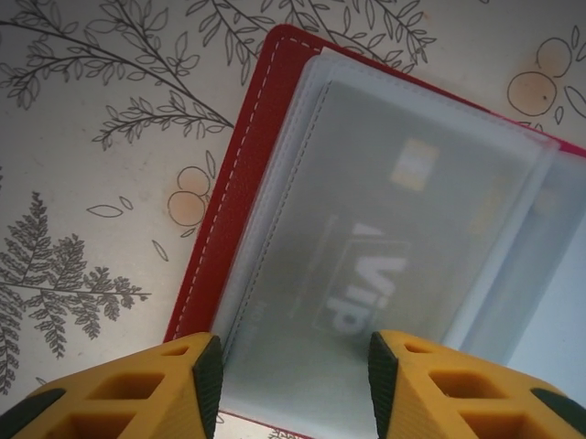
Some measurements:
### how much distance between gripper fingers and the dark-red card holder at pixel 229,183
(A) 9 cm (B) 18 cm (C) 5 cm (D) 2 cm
(C) 5 cm

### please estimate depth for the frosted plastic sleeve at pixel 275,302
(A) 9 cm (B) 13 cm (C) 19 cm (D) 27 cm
(A) 9 cm

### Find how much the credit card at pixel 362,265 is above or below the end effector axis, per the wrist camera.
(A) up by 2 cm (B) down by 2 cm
(A) up by 2 cm

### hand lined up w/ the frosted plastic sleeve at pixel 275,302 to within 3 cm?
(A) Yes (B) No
(A) Yes

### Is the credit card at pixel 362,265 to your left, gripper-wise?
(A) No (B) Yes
(A) No

